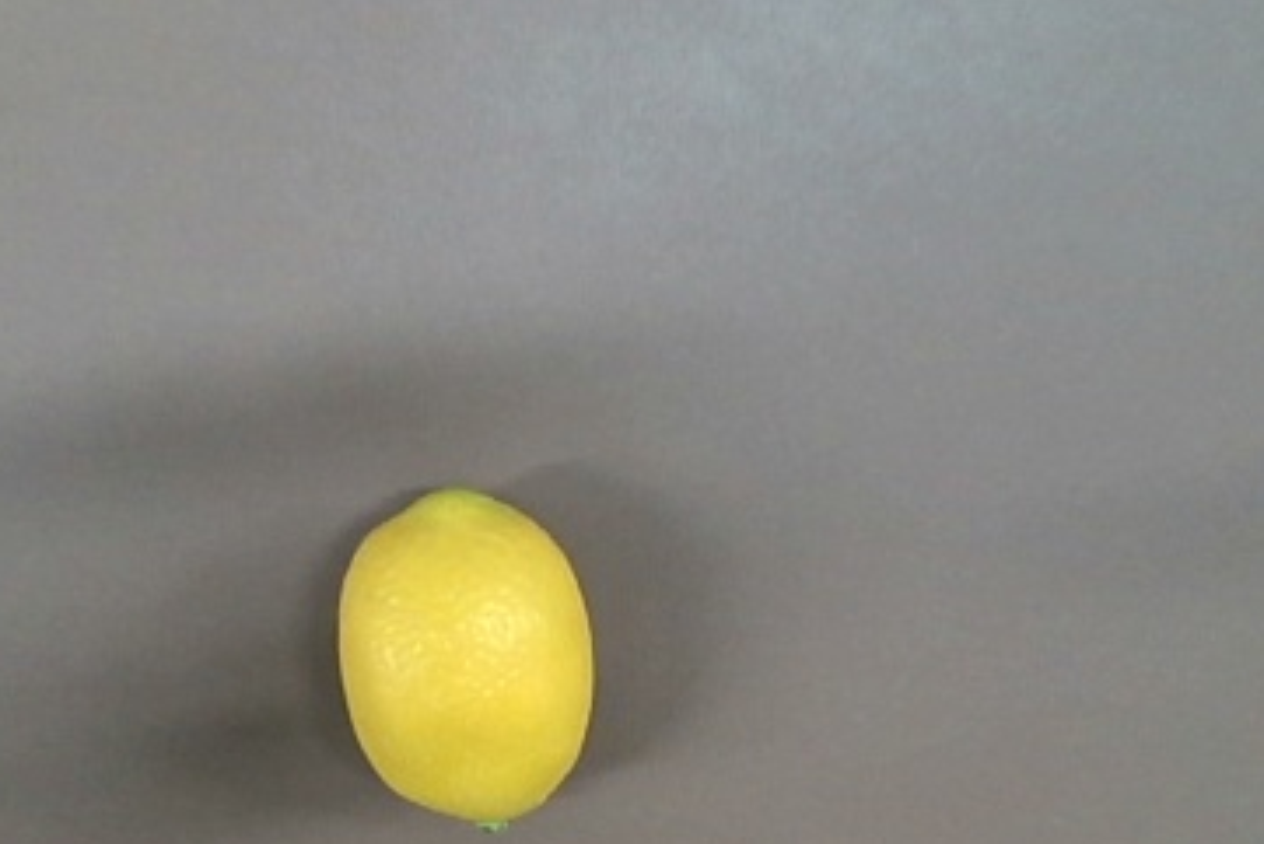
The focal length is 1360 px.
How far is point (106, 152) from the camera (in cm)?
35.5
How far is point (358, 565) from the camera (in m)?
0.352
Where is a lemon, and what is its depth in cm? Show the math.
Position in the image: (470, 674)
Edges: (467, 492), (467, 817)
Apparent size = 817 - 492 = 325 px
Actual size ≈ 8.4 cm
Distance = focal length × actual size / apparent size = 1360 × 8.4 / 325 = 35.2 cm
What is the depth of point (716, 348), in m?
0.357
